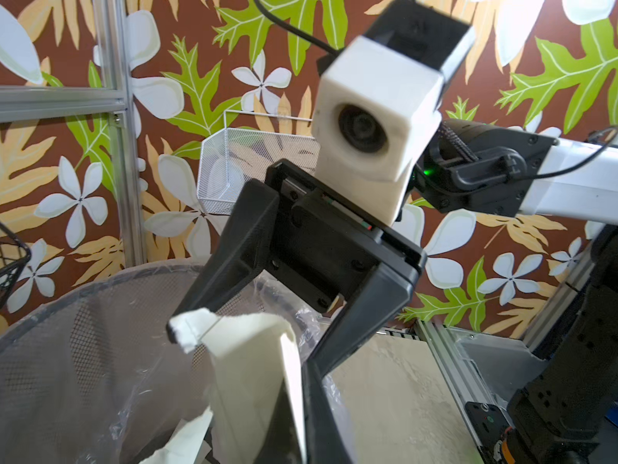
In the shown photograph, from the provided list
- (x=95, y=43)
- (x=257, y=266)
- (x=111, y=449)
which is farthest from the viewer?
(x=95, y=43)

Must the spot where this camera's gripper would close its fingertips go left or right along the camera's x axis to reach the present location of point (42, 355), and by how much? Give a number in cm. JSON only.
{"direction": "left", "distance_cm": 20.3}

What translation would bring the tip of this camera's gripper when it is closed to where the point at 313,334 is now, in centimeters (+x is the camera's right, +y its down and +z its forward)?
(0.6, 3.6, 13.9)

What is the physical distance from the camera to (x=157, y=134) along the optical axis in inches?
19.94

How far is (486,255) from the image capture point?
24.02 inches

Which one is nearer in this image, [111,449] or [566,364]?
[111,449]

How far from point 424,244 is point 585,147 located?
0.42 meters

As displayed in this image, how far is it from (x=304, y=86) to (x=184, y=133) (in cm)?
25.0

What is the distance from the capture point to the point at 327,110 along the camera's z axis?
81mm

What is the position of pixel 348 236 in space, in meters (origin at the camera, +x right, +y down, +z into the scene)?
(0.019, 0.002, 0.129)

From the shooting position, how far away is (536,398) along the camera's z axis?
0.39 metres

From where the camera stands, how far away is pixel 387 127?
0.07 meters

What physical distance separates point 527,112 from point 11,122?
78.2 cm

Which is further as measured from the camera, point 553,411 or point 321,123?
point 553,411

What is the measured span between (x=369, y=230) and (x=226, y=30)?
1.525ft

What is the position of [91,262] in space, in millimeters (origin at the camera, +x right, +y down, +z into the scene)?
(-420, 55, 486)

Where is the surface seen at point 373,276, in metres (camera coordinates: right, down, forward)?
(0.029, 0.019, 0.120)

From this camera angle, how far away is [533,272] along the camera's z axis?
630 millimetres

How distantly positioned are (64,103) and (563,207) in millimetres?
569

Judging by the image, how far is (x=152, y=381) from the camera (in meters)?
0.29

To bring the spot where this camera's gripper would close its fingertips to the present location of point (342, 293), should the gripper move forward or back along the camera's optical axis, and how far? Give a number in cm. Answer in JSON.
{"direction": "forward", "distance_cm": 6.1}

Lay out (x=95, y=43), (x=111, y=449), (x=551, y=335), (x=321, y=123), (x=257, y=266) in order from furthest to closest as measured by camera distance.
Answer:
1. (x=551, y=335)
2. (x=95, y=43)
3. (x=111, y=449)
4. (x=257, y=266)
5. (x=321, y=123)

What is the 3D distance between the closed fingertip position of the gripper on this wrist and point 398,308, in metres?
0.05

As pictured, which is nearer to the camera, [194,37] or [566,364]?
[566,364]

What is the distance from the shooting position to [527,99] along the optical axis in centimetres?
46.9

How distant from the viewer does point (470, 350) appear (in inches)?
25.91

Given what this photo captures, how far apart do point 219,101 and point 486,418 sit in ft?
2.45
